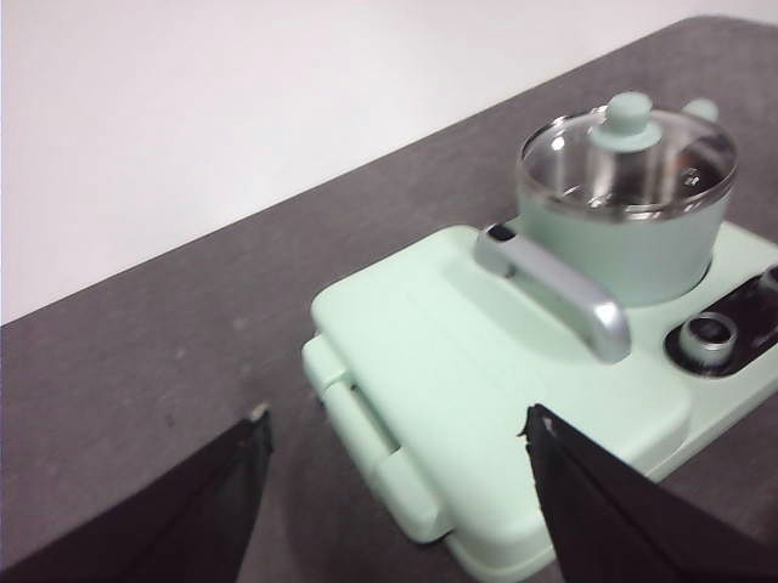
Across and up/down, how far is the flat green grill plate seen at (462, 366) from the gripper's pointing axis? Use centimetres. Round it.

Shift 4 cm right and 11 cm down.

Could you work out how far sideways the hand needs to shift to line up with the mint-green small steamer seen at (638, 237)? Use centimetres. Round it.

I'd say 16 cm right.

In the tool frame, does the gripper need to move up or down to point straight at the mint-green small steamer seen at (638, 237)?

Shift down.

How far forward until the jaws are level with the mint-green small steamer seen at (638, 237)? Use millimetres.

I'd say 265 mm.

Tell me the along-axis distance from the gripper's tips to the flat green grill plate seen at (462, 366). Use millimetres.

230 mm or so.

